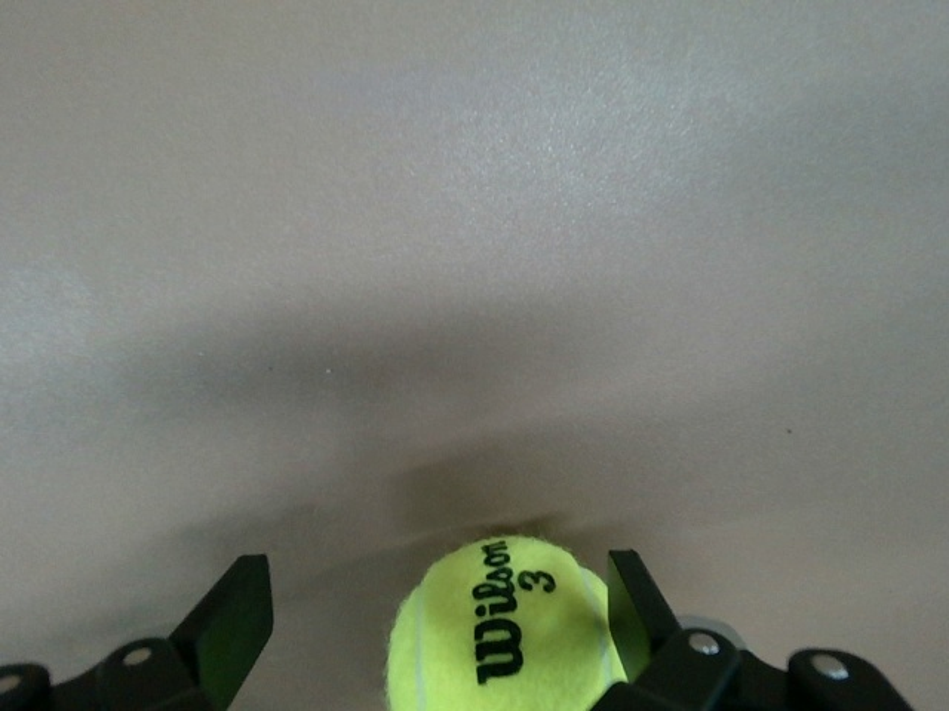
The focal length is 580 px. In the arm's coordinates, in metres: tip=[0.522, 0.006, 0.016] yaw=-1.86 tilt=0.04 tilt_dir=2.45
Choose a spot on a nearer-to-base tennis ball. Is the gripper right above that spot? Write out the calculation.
Nearer-to-base tennis ball: pixel (496, 630)
Where the gripper would land: (440, 566)
Offset right in the image ≈ 0.015 m
Offset up in the image ≈ 0.001 m
Image right, in the arm's axes = (cos(yaw), sin(yaw)) = (cos(-1.86), sin(-1.86)) = (-0.285, -0.958)
Image up, in the arm's axes = (-sin(yaw), cos(yaw)) = (0.958, -0.285)
Move = offset right · image right + offset up · image up = 0.015 · (-0.285, -0.958) + 0.001 · (0.958, -0.285) = (-0.003, -0.015) m
Target = tip + move = (0.522, 0.006) + (-0.003, -0.015) = (0.519, -0.009) m
Distance to move = √((-0.003)² + (-0.015)²) = 0.015 m
Lined up (within 0.02 m)? 0.015 < 0.02, so yes
